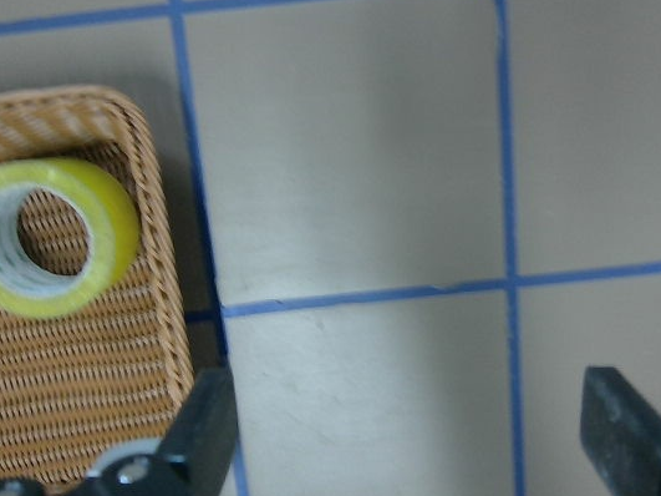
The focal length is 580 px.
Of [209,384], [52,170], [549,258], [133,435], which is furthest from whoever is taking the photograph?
[133,435]

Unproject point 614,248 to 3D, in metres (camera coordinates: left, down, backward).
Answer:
(-0.228, 0.001, -0.455)

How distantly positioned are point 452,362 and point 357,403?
0.284 feet

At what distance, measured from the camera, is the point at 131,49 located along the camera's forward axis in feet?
1.446

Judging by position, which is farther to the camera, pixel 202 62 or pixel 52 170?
pixel 202 62

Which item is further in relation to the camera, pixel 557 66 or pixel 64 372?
pixel 64 372

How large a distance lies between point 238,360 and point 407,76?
26.4cm

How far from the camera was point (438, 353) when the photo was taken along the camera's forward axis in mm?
479

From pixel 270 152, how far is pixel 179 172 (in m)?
0.072

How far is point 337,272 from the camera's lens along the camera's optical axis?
0.469 m

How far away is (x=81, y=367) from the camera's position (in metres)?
0.482

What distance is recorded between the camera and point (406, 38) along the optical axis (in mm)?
430

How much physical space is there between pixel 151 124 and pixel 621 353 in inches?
16.56

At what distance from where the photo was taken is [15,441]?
1.627 feet

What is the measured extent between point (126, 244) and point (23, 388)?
171mm

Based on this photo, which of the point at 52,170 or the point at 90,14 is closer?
the point at 52,170

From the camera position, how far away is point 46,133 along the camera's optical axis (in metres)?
0.417

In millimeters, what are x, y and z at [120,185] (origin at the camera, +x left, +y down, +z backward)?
(152, -46, -432)

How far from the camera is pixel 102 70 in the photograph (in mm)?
445

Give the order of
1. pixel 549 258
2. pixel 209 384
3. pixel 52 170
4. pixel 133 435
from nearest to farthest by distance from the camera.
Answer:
pixel 209 384 → pixel 52 170 → pixel 549 258 → pixel 133 435

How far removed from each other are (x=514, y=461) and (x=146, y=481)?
463 mm

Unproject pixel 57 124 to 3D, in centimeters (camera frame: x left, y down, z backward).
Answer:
(18.5, -8.4, -40.5)

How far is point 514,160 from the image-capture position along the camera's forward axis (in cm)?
44.5
